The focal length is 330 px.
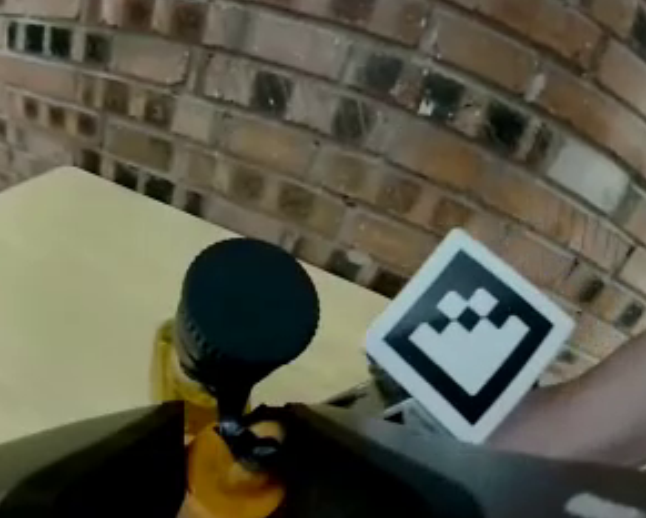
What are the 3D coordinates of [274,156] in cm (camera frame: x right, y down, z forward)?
(-5.8, -12.9, 40.7)

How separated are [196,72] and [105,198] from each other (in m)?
0.224

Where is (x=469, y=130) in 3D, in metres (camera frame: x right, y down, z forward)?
(0.168, -0.140, 0.365)

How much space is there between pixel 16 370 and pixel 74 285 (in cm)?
11.1

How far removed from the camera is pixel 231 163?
1.369ft

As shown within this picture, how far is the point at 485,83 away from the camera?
33.7 cm

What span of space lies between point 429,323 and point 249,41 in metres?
0.360

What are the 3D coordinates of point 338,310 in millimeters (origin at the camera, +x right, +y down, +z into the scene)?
(20, 63, 420)

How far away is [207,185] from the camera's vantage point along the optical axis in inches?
17.20

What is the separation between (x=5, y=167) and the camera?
1.498 feet

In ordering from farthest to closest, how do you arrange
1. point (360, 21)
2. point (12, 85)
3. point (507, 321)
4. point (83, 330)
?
point (12, 85)
point (360, 21)
point (83, 330)
point (507, 321)

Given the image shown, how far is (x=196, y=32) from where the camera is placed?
0.332 m

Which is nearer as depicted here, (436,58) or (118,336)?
(118,336)

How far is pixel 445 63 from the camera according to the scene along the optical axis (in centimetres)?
33.2

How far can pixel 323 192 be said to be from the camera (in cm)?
42.5

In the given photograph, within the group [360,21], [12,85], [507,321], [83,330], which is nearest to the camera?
[507,321]

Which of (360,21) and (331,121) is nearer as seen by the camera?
(360,21)

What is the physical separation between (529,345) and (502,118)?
12.54 inches

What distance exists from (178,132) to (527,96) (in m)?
0.422

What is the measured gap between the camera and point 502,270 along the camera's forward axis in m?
0.135

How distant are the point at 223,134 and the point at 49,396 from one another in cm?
35.0

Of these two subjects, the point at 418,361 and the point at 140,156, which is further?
the point at 140,156

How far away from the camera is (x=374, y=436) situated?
0.078 meters
